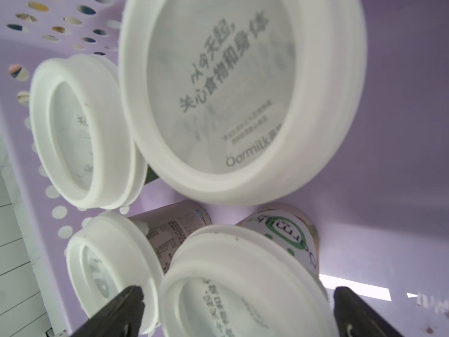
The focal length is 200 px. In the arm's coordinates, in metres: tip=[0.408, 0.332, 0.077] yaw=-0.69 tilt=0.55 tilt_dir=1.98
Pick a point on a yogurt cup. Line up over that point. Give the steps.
Yogurt cup: at (119, 253)
Where the gripper would land: (238, 297)
Gap right in the picture ≈ -0.057 m
Gap up in the picture ≈ 0.014 m
Picture right, in the arm's axes = (cos(yaw), sin(yaw)) = (cos(-0.69), sin(-0.69)) = (0.771, -0.637)
Picture up, in the arm's axes = (-sin(yaw), cos(yaw)) = (0.637, 0.771)
Move = gap right × picture right + gap up × picture up = -0.057 × (0.771, -0.637) + 0.014 × (0.637, 0.771) = (-0.035, 0.047) m
New position = tip + move = (0.408, 0.332) + (-0.035, 0.047) = (0.373, 0.379) m
Length of the move = √((-0.035)² + 0.047²) = 0.059 m
Lined up before the move (within 0.02 m)? 0.059 ≥ 0.02, so no
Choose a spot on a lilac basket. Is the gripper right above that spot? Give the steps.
Lilac basket: at (420, 205)
Where the gripper would land: (238, 297)
Gap right in the picture ≈ 0.071 m
Gap up in the picture ≈ 0.038 m
Picture right, in the arm's axes = (cos(yaw), sin(yaw)) = (cos(-0.69), sin(-0.69)) = (0.771, -0.637)
Picture up, in the arm's axes = (-sin(yaw), cos(yaw)) = (0.637, 0.771)
Move = gap right × picture right + gap up × picture up = 0.071 × (0.771, -0.637) + 0.038 × (0.637, 0.771) = (0.079, -0.016) m
New position = tip + move = (0.408, 0.332) + (0.079, -0.016) = (0.487, 0.316) m
Length of the move = √(0.079² + (-0.016)²) = 0.081 m
Lined up (within 0.02 m)? 0.081 ≥ 0.02, so no
